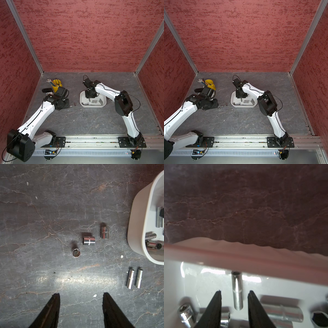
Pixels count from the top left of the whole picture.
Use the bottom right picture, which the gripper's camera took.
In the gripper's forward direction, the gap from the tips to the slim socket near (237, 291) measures 1.2 cm.
